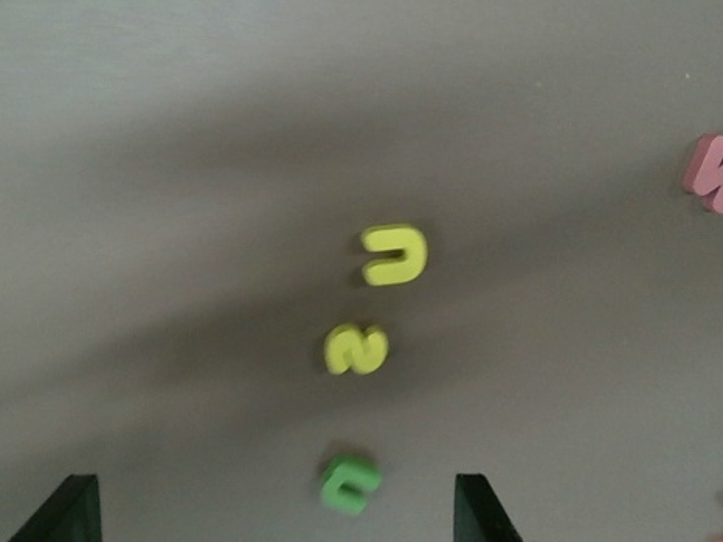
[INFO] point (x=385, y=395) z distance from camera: 27.5cm
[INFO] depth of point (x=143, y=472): 26.2cm
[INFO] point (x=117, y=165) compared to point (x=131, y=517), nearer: Point (x=117, y=165)
